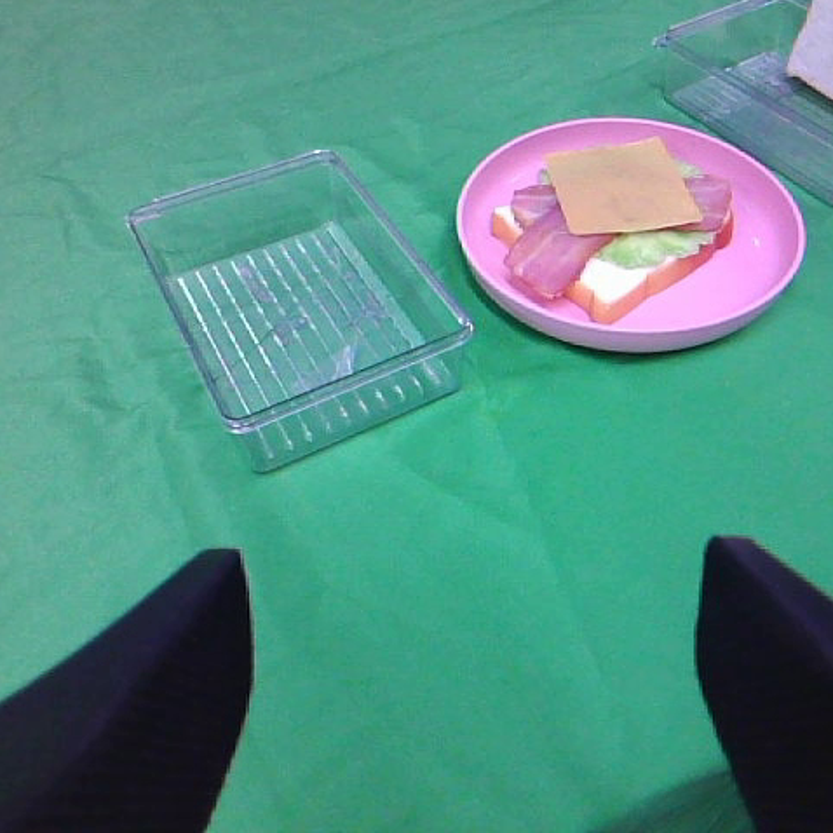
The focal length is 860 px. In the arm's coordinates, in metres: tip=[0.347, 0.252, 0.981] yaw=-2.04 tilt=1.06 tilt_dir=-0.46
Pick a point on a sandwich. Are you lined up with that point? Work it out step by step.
Sandwich: at (617, 222)
Going straight down, the gripper lands: below the image
Error right in the image ≈ 0.092 m
Error up in the image ≈ 0.353 m
Image right, in the arm's axes = (cos(yaw), sin(yaw)) = (cos(-2.04), sin(-2.04)) = (-0.452, -0.892)
Image up, in the arm's axes = (-sin(yaw), cos(yaw)) = (0.892, -0.452)
Move = error right × image right + error up × image up = 0.092 × (-0.452, -0.892) + 0.353 × (0.892, -0.452) = (0.273, -0.242) m
Target = tip + move = (0.347, 0.252) + (0.273, -0.242) = (0.620, 0.010) m
Distance to move = √(0.273² + (-0.242)²) = 0.365 m
Lined up (within 0.02 m)? 0.365 ≥ 0.02, so no
